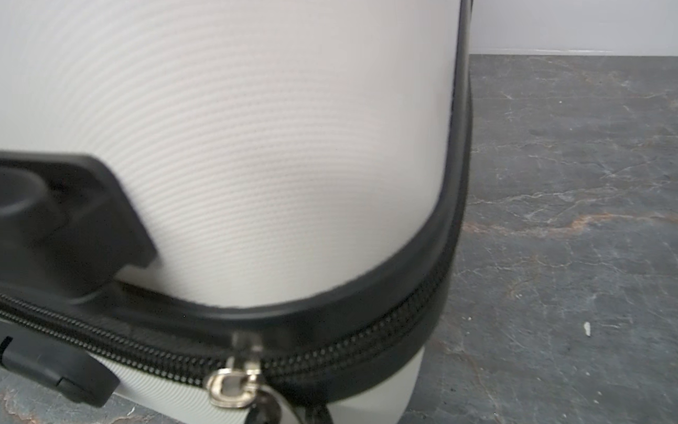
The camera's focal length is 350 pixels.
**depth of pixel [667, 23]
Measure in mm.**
approximately 445 millimetres

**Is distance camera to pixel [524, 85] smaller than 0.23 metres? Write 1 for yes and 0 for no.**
0

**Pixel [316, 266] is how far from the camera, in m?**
approximately 0.067 metres

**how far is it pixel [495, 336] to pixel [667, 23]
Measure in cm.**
approximately 42.4 centimetres

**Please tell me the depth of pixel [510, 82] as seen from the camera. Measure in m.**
approximately 0.455 metres

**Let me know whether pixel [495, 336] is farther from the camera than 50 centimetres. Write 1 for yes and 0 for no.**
0

